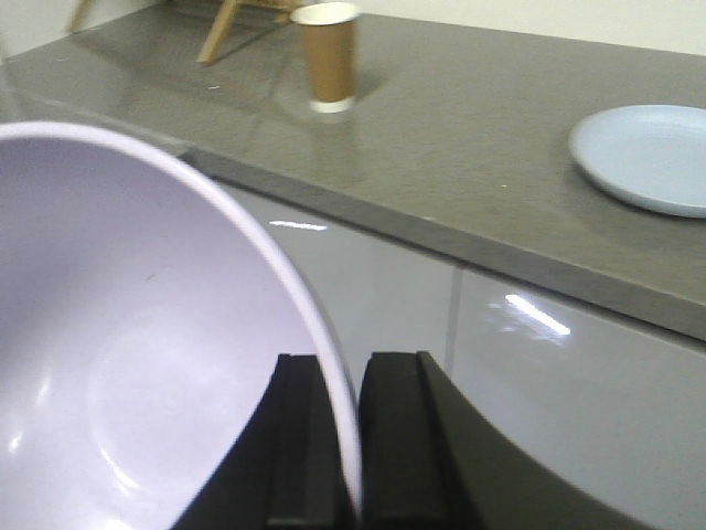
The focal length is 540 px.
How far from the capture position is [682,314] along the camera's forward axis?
1.611 ft

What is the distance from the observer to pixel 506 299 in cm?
59.4

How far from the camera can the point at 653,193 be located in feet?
1.906

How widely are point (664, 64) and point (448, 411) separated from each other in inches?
37.54

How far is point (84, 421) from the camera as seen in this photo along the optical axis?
170 millimetres

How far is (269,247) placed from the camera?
0.109m

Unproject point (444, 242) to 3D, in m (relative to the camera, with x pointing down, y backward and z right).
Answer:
(-0.009, -0.603, 0.097)

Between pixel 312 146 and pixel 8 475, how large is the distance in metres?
0.610

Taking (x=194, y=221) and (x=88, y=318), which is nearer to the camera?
(x=194, y=221)

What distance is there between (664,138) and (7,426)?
71.8 centimetres

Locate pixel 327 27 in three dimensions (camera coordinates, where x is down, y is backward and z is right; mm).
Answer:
(-300, -739, -39)

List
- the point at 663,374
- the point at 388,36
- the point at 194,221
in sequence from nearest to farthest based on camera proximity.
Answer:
the point at 194,221
the point at 663,374
the point at 388,36

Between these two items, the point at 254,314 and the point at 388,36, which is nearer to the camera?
the point at 254,314

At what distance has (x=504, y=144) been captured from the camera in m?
0.704

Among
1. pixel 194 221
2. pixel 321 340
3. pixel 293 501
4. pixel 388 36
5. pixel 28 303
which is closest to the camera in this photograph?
pixel 293 501

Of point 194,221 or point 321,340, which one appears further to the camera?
point 194,221

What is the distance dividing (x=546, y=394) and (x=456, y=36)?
70.8 cm

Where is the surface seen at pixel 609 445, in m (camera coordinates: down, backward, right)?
(0.209, -0.598, 0.271)

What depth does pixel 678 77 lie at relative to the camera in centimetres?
82.3

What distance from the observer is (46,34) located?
3.838 ft

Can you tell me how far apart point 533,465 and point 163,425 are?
12.4 cm

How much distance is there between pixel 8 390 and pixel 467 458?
0.148m

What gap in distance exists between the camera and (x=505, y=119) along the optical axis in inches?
29.77
